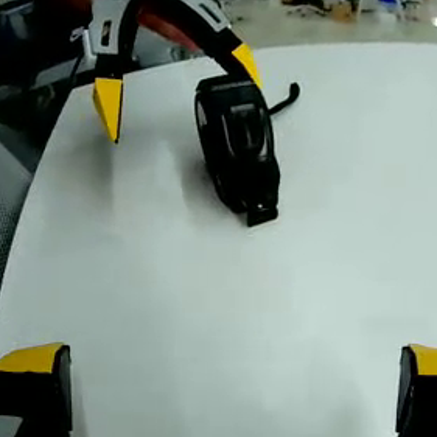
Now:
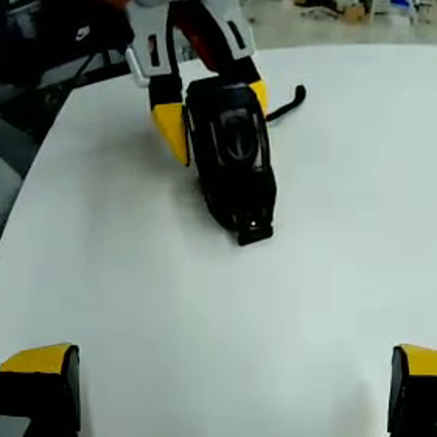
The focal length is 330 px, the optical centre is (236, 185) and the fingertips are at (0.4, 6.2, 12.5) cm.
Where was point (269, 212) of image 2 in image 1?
[274, 196]
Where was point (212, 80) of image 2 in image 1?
[221, 78]
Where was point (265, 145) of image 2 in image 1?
[269, 136]
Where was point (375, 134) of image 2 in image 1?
[366, 127]
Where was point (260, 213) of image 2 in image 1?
[266, 198]
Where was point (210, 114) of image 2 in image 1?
[221, 108]
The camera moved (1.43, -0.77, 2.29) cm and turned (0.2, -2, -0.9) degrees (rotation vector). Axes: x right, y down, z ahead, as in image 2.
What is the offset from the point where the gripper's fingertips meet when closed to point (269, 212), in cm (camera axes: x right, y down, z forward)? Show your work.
In image 1: (274, 196)
Lens distortion: small
Without the rotation = (274, 196) rotated by (-0.2, 2, 0.9) degrees = (286, 198)
Parallax in x = 286 − 269 = 17 px
Pixels from centre = 286 − 236 = 50 px
Depth = (focal length × move right − pixels from centre × move ahead) ÷ parallax = (330 × 1.43 − 50 × 2.29) ÷ 17 = (471.9 − 114.5) ÷ 17 = 357.4 ÷ 17 = 21.0 cm
Right of the camera = (x − centre x) × depth ÷ focal length = (269 − 236) × 21.0 ÷ 330 = 2.1 cm
Down from the camera = (y − centre y) × depth ÷ focal length = (212 − 185) × 21.0 ÷ 330 = 1.7 cm
From the fingertips = (right, down, depth) − fingertips = (2.1, 1.7, 21.0) − (0.4, 6.2, 12.5) = (1.7, -4.5, 8.5) cm
Between the fingers? no
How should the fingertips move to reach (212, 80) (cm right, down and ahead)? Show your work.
In image 1: (221, 78)
Lens distortion: small
Without the rotation = (221, 78) rotated by (-0.2, 2, 0.9) degrees = (234, 79)
Parallax in x = 234 − 212 = 22 px
Pixels from centre = 234 − 236 = -2 px
Depth = (focal length × move right − pixels from centre × move ahead) ÷ parallax = (330 × 1.43 − (-2) × 2.29) ÷ 22 = (471.9 − (-4.58)) ÷ 22 = 476.48 ÷ 22 = 21.7 cm
Right of the camera ≈ -1.7 cm
Down from the camera ≈ -7.2 cm
From the fingertips = (right, down, depth) − fingertips = (-1.7, -7.2, 21.7) − (0.4, 6.2, 12.5) = (-2.1, -13.4, 9.2) cm
Between the fingers? no
